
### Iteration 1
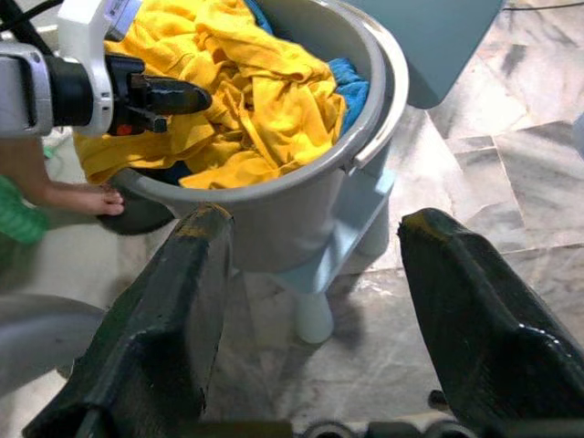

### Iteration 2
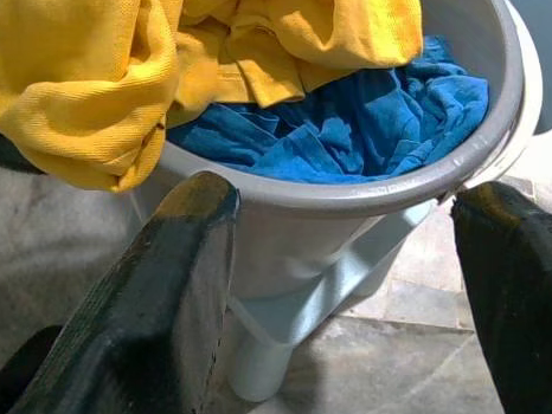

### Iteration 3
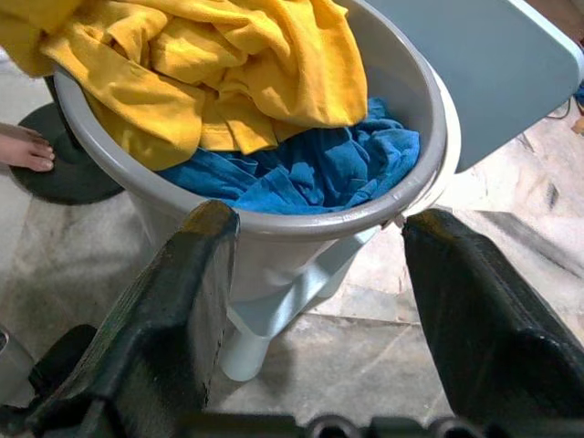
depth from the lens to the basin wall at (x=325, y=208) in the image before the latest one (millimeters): 228
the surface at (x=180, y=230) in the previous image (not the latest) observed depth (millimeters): 75
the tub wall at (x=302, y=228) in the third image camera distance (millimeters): 228
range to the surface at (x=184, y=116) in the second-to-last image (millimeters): 283
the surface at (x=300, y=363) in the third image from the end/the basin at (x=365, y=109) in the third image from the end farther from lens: surface at (x=300, y=363) in the third image from the end
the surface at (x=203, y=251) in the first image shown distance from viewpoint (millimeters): 73
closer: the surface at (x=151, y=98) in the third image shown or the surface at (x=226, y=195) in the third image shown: surface at (x=151, y=98) in the third image shown
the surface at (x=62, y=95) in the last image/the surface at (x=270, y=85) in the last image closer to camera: surface at (x=62, y=95) in the last image
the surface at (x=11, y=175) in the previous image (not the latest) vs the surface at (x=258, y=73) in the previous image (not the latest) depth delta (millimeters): 558
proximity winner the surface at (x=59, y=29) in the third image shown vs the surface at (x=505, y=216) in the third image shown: surface at (x=59, y=29) in the third image shown
